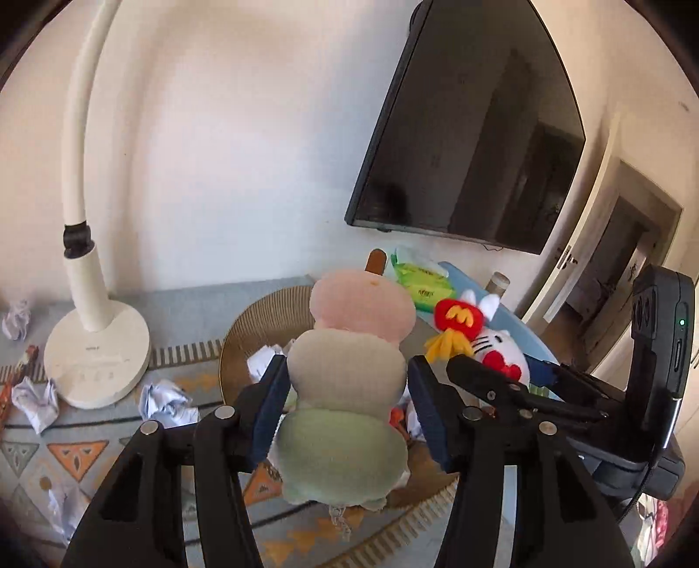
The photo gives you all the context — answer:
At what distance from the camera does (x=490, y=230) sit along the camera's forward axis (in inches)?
19.75

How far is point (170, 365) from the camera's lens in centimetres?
24.6

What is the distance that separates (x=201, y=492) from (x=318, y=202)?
0.39 metres

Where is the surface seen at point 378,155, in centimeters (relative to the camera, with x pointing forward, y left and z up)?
(26.8, -3.5, 15.0)

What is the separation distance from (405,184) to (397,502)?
1.093 ft

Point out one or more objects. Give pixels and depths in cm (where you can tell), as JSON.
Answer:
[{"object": "dango plush", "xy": [350, 372], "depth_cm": 9.7}, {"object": "white lamp", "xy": [96, 350]}, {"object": "woven bowl", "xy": [245, 332], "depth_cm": 25.0}]

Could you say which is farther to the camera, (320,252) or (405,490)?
(320,252)

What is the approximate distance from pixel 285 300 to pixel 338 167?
0.685 ft

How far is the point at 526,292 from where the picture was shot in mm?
1578

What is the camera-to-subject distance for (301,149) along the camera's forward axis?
1.039 ft

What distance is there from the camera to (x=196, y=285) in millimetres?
354

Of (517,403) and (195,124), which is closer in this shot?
(517,403)

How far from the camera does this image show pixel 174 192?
26.1 cm

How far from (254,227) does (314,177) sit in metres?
0.11

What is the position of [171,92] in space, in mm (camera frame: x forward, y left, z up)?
(182, 189, 216)

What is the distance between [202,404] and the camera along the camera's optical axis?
0.23 m

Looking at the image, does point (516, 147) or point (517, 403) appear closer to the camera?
point (517, 403)

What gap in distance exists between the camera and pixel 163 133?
0.21m
